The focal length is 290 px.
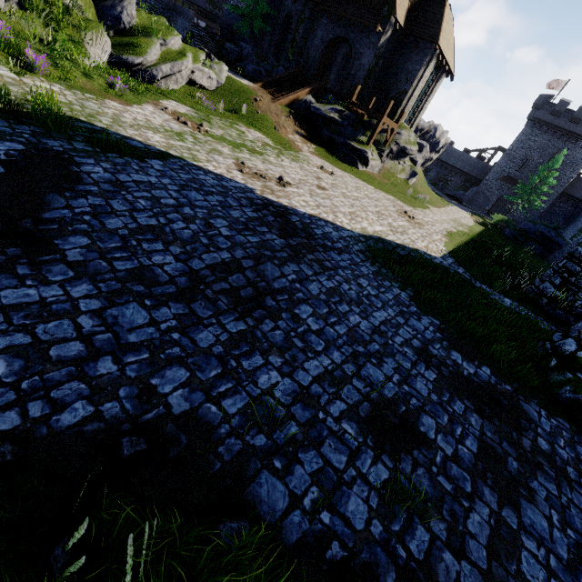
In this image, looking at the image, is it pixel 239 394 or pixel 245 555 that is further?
pixel 239 394

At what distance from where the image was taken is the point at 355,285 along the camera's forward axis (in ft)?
23.9

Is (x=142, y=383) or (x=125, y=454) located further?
(x=142, y=383)

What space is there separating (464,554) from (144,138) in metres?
11.0

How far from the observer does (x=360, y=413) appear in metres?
4.25

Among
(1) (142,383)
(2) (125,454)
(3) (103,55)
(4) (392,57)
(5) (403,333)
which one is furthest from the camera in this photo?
(4) (392,57)

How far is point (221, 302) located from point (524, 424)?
6.17m

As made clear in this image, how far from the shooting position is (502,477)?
4.38 meters

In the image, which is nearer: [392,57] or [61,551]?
[61,551]

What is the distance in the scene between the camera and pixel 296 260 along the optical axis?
6676 mm

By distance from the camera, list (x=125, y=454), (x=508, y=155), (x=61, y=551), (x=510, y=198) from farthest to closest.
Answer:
1. (x=508, y=155)
2. (x=510, y=198)
3. (x=125, y=454)
4. (x=61, y=551)

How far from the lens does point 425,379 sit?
18.1 feet

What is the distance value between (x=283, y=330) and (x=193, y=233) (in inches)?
107

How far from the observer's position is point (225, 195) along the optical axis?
7.62m

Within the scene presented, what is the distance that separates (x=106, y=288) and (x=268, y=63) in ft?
91.9

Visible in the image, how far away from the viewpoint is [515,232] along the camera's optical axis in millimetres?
33531

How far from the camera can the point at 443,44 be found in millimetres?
23438

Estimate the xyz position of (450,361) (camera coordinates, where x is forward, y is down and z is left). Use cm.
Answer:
(646, 156, -354)

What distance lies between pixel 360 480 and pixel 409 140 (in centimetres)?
2804

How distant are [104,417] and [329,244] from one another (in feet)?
22.7

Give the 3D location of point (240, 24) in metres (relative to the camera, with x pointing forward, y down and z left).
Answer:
(28.59, -26.23, 4.96)

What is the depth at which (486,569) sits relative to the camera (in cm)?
321

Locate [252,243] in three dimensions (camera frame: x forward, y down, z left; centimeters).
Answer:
(639, -105, 85)
